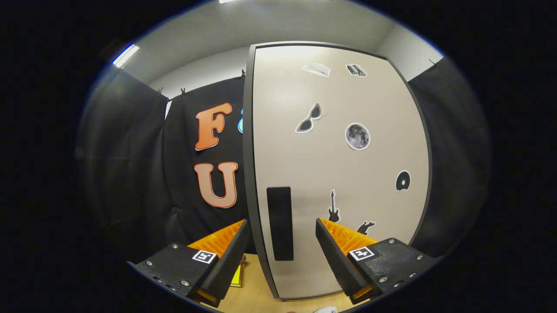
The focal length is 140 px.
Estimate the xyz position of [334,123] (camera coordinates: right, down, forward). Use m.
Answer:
(0.083, -0.070, 0.209)

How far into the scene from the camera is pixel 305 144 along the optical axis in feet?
0.699

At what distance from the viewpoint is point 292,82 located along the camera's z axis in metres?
0.216

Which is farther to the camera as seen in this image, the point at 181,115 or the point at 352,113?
the point at 181,115

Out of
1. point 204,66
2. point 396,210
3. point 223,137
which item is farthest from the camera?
point 204,66

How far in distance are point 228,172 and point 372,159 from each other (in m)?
0.731

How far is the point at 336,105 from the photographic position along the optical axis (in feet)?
0.686

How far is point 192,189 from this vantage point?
79.3 cm

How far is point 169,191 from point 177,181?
0.108 metres

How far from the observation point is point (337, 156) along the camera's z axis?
20.9cm

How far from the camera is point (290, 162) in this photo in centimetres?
21.5

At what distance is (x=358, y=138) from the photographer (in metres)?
0.206

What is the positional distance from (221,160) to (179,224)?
0.621 meters

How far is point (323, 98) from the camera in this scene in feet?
0.691

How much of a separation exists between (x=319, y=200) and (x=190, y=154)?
89.7 centimetres

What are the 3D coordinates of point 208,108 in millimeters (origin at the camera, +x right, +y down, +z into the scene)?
(-498, -410, 801)

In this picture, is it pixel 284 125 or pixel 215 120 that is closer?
pixel 284 125

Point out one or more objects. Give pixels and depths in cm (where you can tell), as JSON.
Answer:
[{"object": "wooden floor", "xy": [252, 295]}, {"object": "disc", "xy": [403, 181], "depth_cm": 19.7}, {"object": "dark upright handle", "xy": [279, 222]}]
